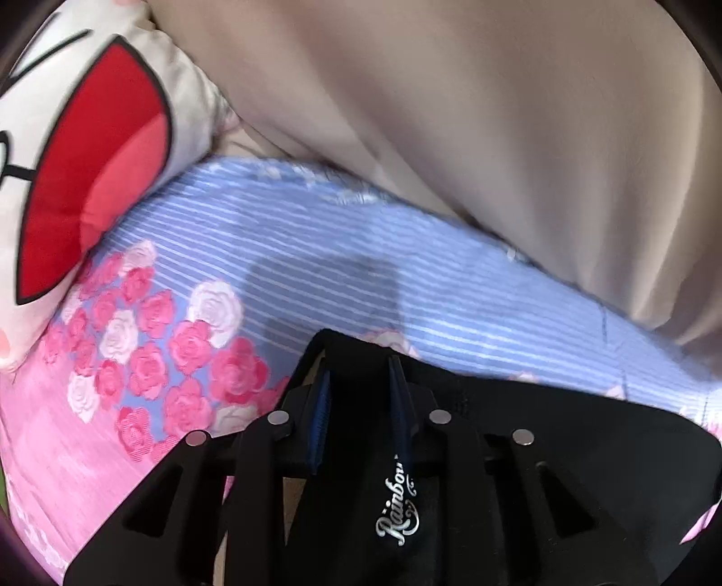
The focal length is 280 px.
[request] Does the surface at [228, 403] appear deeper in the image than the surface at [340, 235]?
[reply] No
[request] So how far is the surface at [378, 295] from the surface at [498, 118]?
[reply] Roughly 10.0 cm
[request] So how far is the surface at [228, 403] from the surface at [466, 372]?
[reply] Roughly 10.9 cm
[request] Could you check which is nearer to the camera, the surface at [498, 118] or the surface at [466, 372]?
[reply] The surface at [498, 118]
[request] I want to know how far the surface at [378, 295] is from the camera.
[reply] Roughly 13.6 cm
